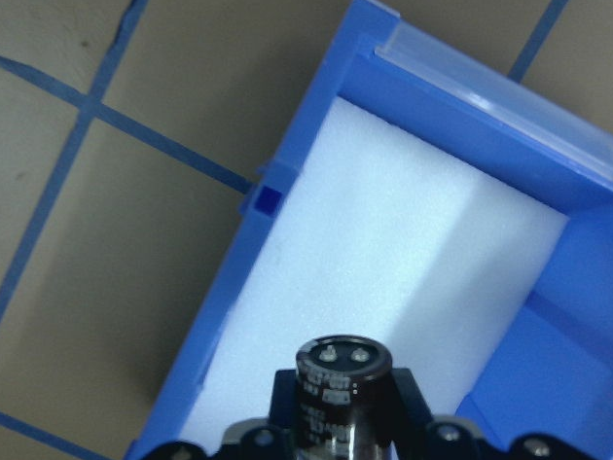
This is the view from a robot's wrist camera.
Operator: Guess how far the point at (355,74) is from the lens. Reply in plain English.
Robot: 257mm or so.
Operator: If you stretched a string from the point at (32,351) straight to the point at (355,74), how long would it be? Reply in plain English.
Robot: Best guess: 299mm.
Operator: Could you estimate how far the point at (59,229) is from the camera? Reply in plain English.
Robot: 314mm.
